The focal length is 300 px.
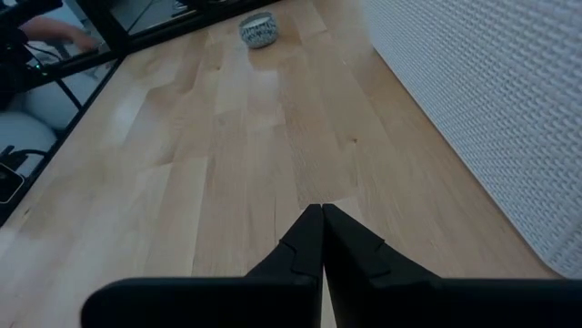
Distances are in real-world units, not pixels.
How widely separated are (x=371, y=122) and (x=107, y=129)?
368 mm

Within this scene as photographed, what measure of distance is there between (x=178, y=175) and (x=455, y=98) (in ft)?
0.836

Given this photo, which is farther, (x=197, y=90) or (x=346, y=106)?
(x=197, y=90)

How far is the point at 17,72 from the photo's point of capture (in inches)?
27.94

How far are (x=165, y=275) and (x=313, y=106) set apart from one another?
0.214 meters

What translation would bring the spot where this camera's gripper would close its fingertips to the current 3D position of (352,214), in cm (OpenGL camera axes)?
(3.1, -1.7, -10.6)

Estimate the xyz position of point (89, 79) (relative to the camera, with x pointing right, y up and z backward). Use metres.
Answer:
(-0.430, 0.179, -0.616)

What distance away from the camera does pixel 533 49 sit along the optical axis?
11.5 cm

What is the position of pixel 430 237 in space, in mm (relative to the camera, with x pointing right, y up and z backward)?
(86, -46, -187)

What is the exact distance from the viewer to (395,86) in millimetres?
309

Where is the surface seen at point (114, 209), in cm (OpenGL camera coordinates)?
(-17.9, -4.3, -29.2)

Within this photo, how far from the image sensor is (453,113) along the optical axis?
20.8cm

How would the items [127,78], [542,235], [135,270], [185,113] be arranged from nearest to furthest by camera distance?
[542,235], [135,270], [185,113], [127,78]

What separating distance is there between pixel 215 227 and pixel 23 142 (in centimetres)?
39.6

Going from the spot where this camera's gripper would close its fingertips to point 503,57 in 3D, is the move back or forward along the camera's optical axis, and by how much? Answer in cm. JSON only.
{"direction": "forward", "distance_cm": 2.5}

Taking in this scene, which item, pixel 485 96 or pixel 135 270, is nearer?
pixel 485 96

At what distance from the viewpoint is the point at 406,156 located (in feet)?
0.783

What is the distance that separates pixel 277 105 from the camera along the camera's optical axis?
1.125ft

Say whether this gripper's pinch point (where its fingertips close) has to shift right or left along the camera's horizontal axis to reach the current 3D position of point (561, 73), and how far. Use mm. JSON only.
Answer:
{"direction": "right", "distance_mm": 87}

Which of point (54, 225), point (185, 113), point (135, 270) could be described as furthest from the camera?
point (185, 113)

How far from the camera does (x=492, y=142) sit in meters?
0.170

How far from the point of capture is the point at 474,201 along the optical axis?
0.196 m

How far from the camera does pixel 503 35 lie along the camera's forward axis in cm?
13.0

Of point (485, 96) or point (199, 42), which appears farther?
point (199, 42)

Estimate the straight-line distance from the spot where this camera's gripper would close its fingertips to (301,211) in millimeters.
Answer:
121

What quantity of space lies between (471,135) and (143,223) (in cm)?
27.2

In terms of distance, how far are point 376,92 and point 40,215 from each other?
383 millimetres
